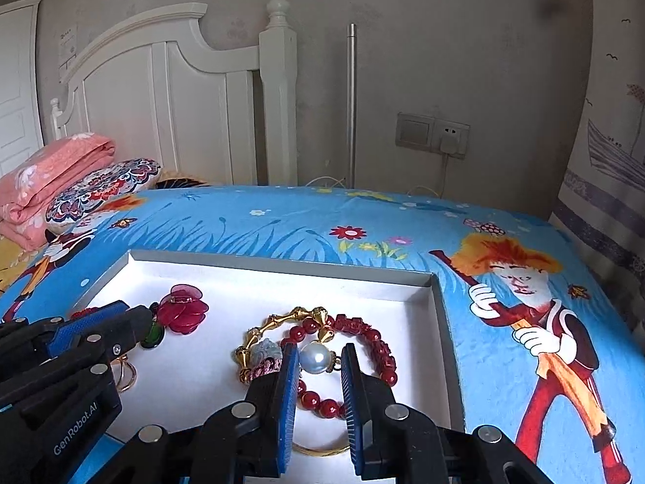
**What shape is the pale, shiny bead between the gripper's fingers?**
The pale, shiny bead is round like a ball.

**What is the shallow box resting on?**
A bed with a blue patterned cover

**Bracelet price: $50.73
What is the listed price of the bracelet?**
$50.73

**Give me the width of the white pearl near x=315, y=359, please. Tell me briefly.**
Around 1.4 centimetres across.

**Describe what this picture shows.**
A robot gripper reaches into a shallow white box holding several pieces of jewelry, with a bedroom wall and a white headboard behind.

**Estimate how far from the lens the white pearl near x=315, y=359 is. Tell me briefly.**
Close to 12.2 centimetres.

